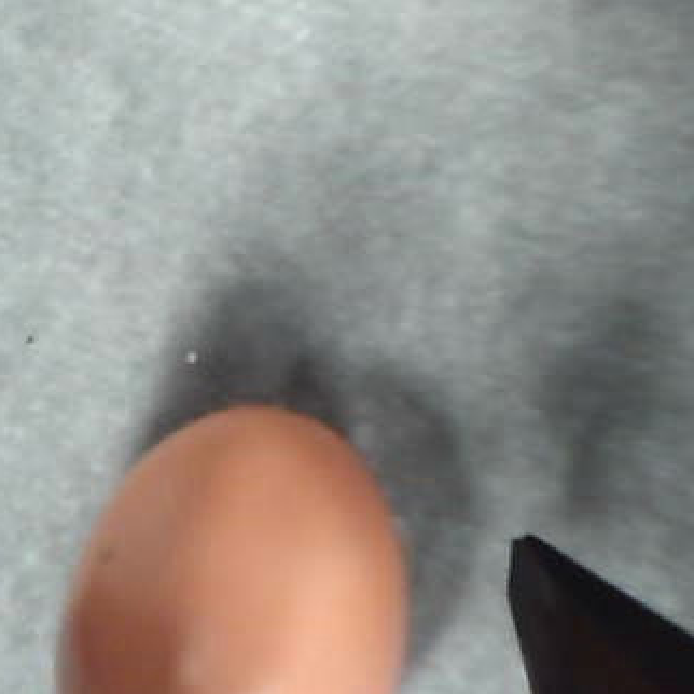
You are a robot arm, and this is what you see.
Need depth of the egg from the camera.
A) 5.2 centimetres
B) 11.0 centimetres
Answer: B)
